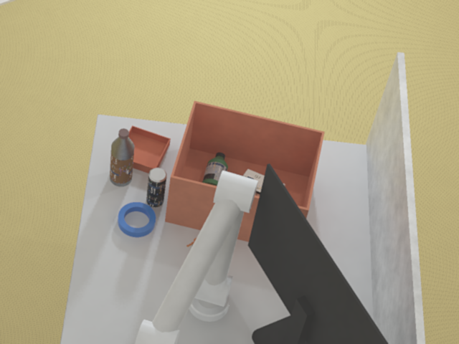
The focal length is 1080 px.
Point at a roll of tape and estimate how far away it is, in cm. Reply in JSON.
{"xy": [133, 230], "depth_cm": 313.9}
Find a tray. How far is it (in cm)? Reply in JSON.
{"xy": [148, 148], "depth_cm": 335.8}
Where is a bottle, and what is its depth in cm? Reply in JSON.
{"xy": [122, 159], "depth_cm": 315.4}
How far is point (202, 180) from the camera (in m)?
3.308
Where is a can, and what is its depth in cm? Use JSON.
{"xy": [156, 187], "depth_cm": 314.3}
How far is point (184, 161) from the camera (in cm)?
331.5
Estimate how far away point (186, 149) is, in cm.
328.5
